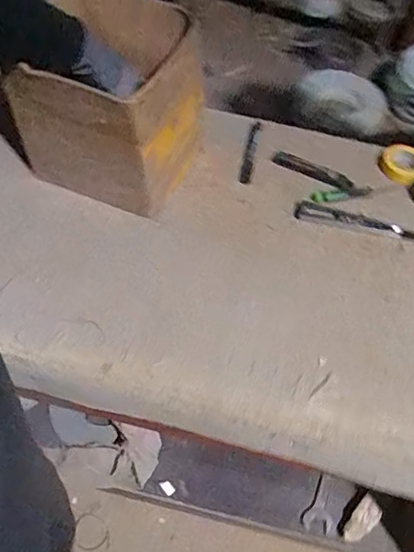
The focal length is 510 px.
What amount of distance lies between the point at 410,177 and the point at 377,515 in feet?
2.35

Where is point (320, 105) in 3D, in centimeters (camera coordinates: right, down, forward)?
(48.1, -71.8, 223.2)

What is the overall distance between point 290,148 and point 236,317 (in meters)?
0.31

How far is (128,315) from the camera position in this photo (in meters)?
0.63

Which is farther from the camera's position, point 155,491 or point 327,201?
point 155,491

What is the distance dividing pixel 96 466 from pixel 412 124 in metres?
1.82

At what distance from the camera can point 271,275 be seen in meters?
0.68

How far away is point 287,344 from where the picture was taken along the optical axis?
617 mm

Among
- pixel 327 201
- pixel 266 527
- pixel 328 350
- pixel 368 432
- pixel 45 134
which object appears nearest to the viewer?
pixel 368 432

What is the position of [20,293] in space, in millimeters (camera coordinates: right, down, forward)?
(-220, 23, 626)

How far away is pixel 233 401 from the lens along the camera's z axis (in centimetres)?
56.7

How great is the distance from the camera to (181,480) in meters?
1.09

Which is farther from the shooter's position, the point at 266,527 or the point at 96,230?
the point at 266,527

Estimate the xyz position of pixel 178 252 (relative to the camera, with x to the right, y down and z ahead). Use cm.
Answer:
(-3.6, -3.0, 68.6)

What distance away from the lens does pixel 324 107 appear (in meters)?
2.24

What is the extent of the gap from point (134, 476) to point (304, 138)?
74.3 centimetres

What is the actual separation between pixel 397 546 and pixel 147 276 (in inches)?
33.12

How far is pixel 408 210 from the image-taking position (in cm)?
73.6

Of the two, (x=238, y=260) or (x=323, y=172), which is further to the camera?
(x=323, y=172)

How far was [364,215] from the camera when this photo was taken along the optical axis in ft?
2.40

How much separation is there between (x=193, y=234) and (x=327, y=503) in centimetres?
70.6

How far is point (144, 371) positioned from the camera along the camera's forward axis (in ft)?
1.92

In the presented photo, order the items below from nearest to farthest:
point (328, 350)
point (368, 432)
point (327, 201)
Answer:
point (368, 432)
point (328, 350)
point (327, 201)
